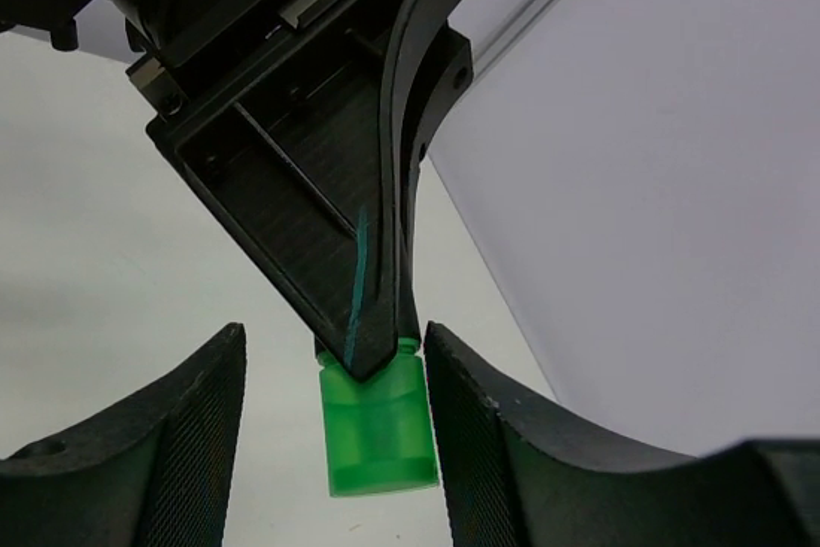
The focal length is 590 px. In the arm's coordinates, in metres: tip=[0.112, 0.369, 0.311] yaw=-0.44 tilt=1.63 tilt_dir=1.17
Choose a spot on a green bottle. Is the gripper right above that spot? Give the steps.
Green bottle: at (377, 429)
Going straight down, the gripper lands at: (332, 341)
Gap right in the picture ≈ 0.011 m
Gap up in the picture ≈ -0.023 m
Picture right, in the arm's axes = (cos(yaw), sin(yaw)) = (cos(-0.44), sin(-0.44)) = (0.905, -0.426)
Picture up, in the arm's axes = (-sin(yaw), cos(yaw)) = (0.426, 0.905)
Move = gap right × picture right + gap up × picture up = 0.011 × (0.905, -0.426) + (-0.023) × (0.426, 0.905) = (0.000, -0.026) m
Target = tip + move = (0.112, 0.369) + (0.000, -0.026) = (0.112, 0.343) m
Length of the move = √(0.000² + (-0.026)²) = 0.026 m
Lined up (within 0.02 m)? 0.026 ≥ 0.02, so no
